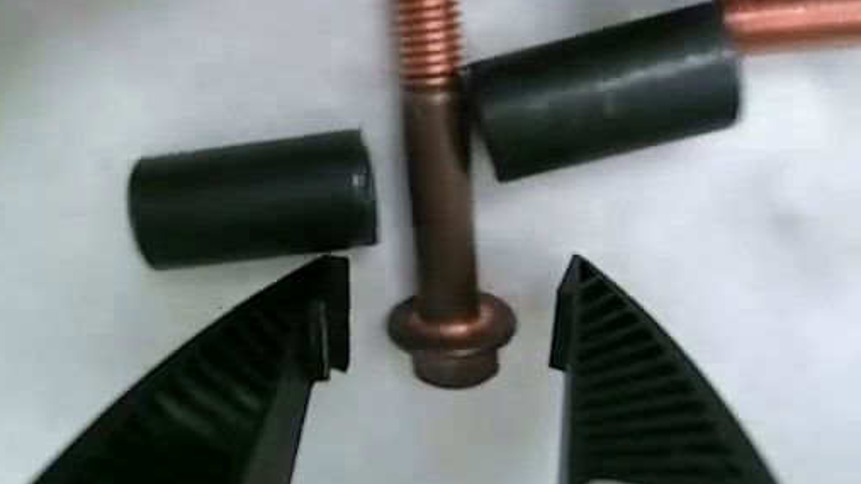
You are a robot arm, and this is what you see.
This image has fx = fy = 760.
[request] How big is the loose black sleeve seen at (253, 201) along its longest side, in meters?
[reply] 0.038
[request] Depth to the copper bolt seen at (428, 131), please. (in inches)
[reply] 4.6
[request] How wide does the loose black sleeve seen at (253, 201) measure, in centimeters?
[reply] 1.8
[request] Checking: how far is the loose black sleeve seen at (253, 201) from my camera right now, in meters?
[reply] 0.115
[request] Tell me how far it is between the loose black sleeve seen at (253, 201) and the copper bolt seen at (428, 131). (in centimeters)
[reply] 2.8
